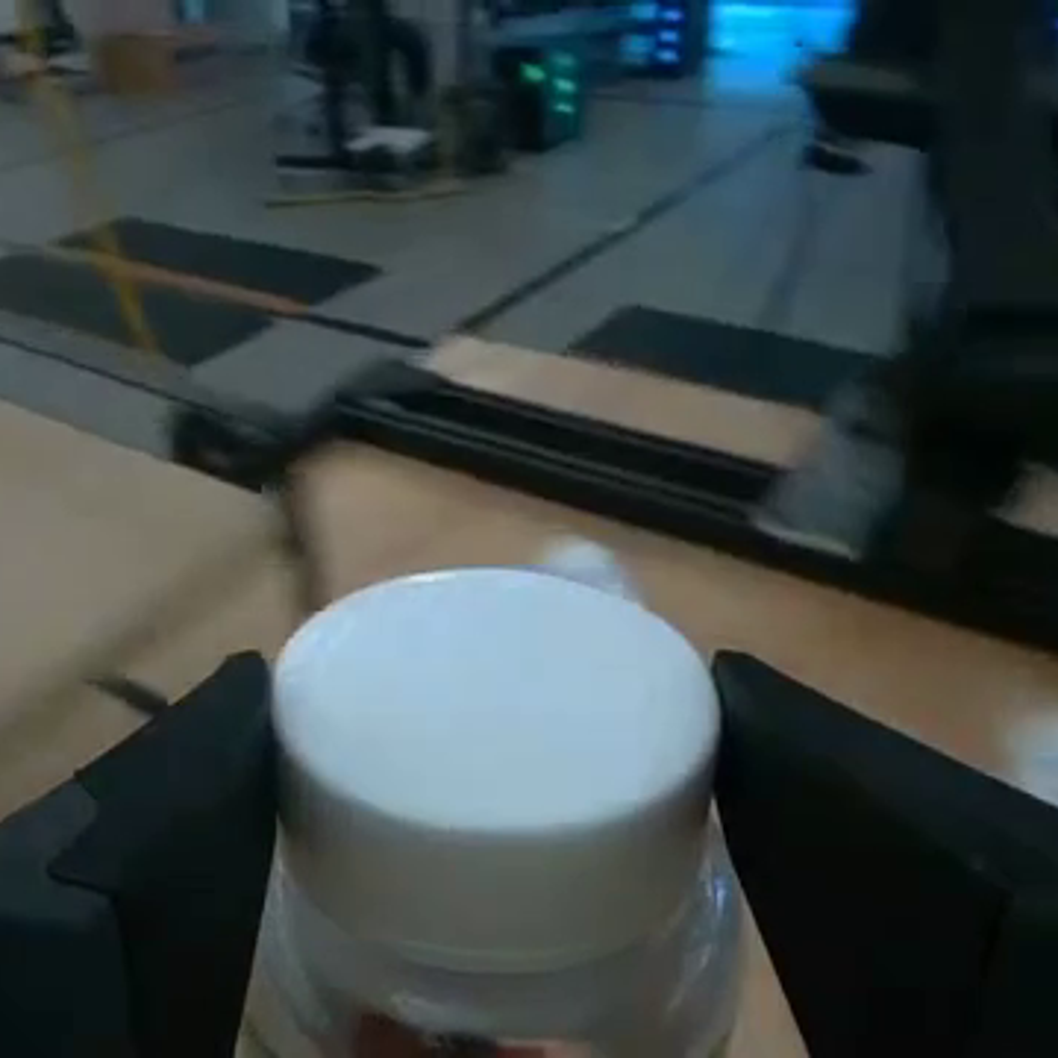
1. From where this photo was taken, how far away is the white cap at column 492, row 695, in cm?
Approx. 9.6 centimeters.
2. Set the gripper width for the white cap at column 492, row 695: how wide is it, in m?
Approx. 0.040 meters.
